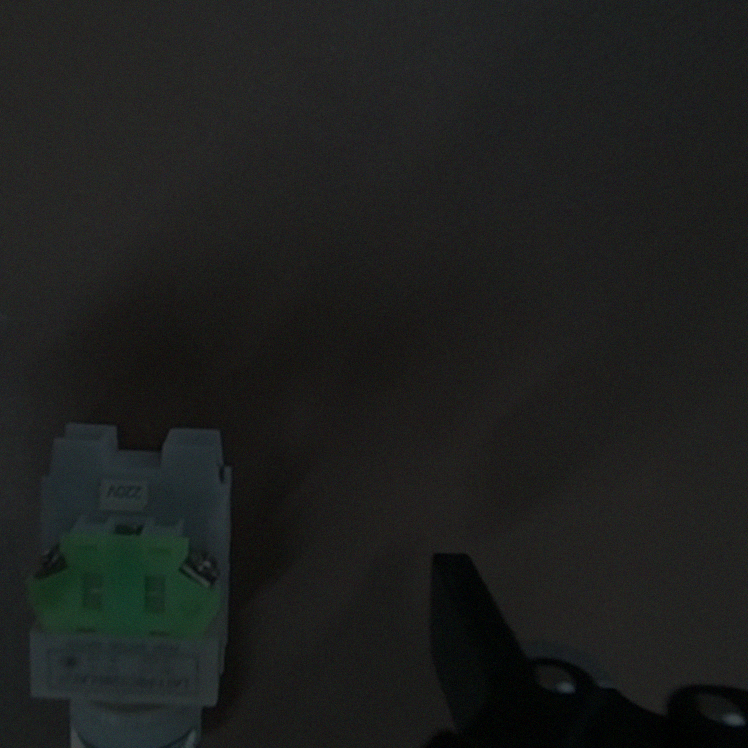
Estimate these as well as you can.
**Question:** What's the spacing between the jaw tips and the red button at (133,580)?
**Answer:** 24 mm

